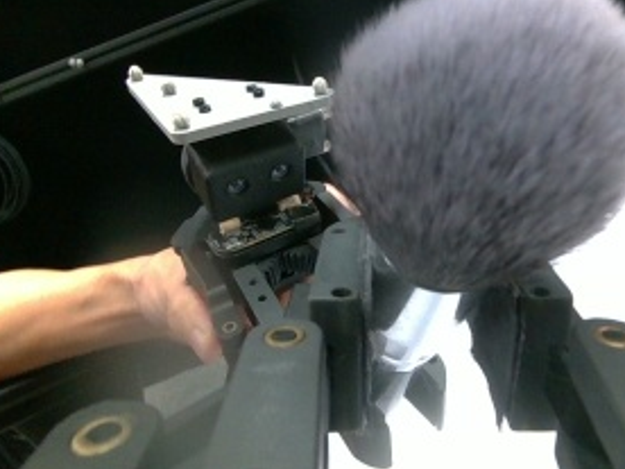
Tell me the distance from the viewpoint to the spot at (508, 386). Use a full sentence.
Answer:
The spot at (508, 386) has a depth from the camera of 75 millimeters.
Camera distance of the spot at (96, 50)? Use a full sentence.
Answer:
The spot at (96, 50) lies at roughly 850 millimeters from the camera.
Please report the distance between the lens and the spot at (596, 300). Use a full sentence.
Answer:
Seen from the camera, the spot at (596, 300) lies at a depth of 287 millimeters.
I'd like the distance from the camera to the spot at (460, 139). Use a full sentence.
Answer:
From where the picture was taken, the spot at (460, 139) is about 50 millimeters away.
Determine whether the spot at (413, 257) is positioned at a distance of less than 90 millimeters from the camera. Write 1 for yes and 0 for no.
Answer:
1
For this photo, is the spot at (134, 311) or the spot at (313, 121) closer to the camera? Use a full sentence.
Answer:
The nearer to the camera, of the spot at (134, 311) and the spot at (313, 121), is the spot at (313, 121).
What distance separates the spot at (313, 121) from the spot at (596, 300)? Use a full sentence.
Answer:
A string stretched from the spot at (313, 121) to the spot at (596, 300) would measure 211 millimeters.
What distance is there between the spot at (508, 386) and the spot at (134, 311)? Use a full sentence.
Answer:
Measured in 3D, the distance from the spot at (508, 386) to the spot at (134, 311) is 286 millimeters.
